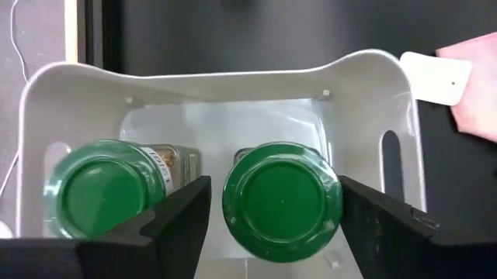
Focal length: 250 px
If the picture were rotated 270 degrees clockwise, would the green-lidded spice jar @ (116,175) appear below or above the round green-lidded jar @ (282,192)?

Below.

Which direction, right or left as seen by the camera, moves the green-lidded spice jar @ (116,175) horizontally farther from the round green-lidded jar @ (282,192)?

Left.

